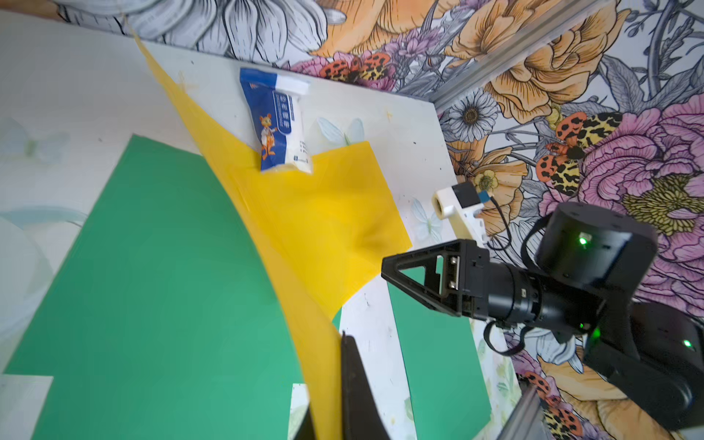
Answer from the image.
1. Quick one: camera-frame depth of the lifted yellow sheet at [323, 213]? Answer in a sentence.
The lifted yellow sheet at [323, 213] sits 37.7 cm from the camera.
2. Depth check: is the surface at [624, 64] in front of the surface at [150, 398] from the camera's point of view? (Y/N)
N
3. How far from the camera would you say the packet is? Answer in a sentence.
Seen from the camera, the packet lies at a depth of 33.0 cm.
